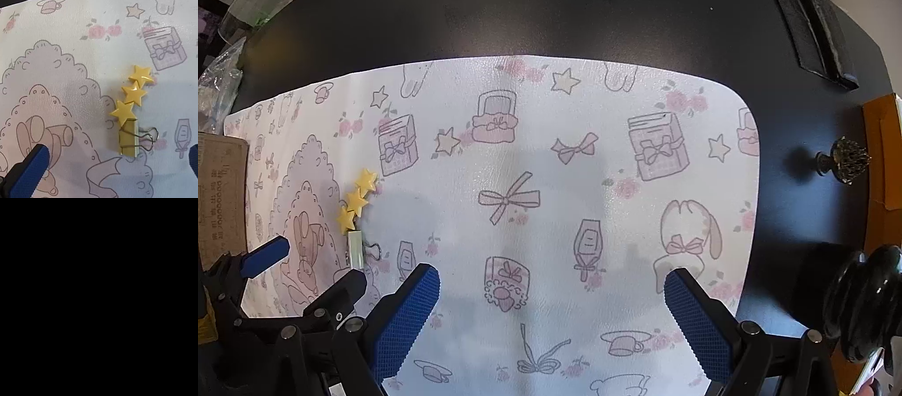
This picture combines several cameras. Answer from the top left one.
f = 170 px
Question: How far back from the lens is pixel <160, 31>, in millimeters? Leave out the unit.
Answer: 149

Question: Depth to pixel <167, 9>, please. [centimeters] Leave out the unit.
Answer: 14.9

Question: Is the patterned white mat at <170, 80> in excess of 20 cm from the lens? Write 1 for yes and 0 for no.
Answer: 0

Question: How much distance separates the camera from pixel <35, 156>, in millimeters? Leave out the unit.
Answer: 106

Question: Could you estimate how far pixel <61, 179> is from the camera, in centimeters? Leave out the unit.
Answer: 15.7

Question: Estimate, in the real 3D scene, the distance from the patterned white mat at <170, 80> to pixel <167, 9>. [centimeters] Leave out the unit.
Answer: 7.9

